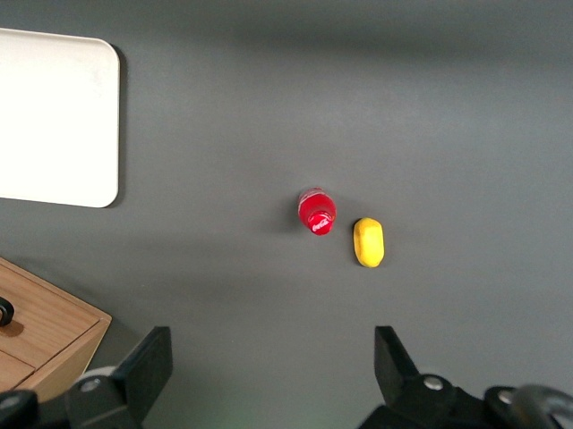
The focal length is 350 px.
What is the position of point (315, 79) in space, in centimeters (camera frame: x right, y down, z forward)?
(3.9, -21.5, 54.6)

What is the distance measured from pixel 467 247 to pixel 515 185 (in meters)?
0.13

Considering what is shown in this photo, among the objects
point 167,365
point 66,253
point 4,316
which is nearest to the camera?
point 167,365

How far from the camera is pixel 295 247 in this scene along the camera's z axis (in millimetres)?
594

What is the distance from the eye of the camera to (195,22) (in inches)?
20.99

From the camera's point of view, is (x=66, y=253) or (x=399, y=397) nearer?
(x=399, y=397)

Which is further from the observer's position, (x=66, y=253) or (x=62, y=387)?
(x=66, y=253)

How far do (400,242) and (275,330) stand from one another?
0.889ft

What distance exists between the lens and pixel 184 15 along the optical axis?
53.2 centimetres

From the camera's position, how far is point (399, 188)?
0.57 meters

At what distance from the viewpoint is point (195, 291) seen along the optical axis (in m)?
0.61

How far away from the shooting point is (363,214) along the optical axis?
1.914 feet

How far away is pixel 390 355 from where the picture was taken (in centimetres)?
11.3

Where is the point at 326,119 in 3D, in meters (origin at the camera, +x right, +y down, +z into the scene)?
(0.057, -0.155, 0.557)

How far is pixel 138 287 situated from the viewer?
0.61m

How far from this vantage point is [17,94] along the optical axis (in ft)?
1.81

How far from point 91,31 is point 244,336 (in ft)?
1.86

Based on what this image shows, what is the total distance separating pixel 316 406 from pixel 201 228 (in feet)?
1.31

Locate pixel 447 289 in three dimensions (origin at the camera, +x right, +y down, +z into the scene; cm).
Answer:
(27.5, 13.1, 60.4)

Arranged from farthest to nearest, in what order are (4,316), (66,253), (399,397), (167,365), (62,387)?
(66,253), (62,387), (4,316), (167,365), (399,397)

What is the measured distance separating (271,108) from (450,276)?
420 mm

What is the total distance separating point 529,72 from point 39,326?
33.67 inches

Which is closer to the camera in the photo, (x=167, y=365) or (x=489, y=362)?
(x=167, y=365)
